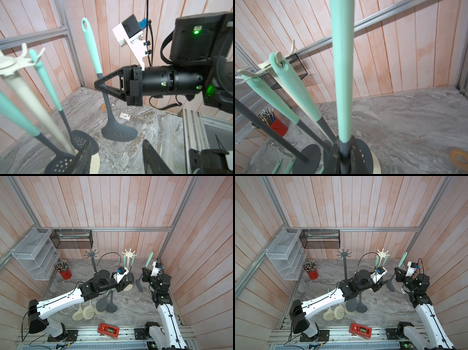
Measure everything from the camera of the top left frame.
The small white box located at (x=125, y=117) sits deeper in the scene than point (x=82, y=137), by 22 cm.
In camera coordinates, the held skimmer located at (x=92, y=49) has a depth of 19 cm.
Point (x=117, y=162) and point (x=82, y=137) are 19 cm apart.
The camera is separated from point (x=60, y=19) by 56 cm.
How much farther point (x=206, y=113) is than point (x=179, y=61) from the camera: 36 cm.
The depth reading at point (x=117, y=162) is 38 cm.
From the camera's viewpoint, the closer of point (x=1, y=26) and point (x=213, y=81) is point (x=213, y=81).
